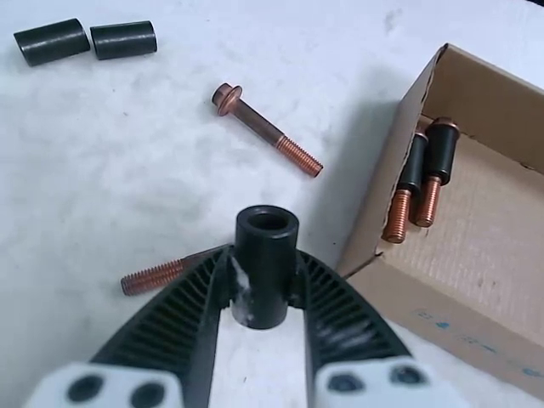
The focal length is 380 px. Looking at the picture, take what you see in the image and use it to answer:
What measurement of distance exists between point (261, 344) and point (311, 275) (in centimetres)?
7.7

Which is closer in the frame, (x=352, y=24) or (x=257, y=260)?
(x=257, y=260)

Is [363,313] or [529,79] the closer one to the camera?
[363,313]

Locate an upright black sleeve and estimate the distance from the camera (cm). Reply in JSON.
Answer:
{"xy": [265, 276], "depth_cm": 12.0}

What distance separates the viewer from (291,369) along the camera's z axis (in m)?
0.174

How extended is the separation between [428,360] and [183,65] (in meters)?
0.216

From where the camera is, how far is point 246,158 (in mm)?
219

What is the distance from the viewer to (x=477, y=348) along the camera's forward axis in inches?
6.98

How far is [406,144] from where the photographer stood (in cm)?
19.2

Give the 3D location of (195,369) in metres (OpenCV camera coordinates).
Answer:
(-0.018, 0.036, 0.083)

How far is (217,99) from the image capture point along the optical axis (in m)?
0.220

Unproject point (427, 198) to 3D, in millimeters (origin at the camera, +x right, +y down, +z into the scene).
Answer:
(85, -3, 220)

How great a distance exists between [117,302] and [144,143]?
8.6cm

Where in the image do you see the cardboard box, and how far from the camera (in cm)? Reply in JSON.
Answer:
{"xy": [476, 255], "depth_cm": 22.3}

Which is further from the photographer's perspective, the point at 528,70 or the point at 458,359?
the point at 528,70

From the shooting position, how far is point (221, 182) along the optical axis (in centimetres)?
20.9

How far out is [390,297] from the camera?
0.572 ft

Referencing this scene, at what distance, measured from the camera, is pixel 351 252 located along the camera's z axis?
7.48 inches

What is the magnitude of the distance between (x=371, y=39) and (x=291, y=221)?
0.721ft
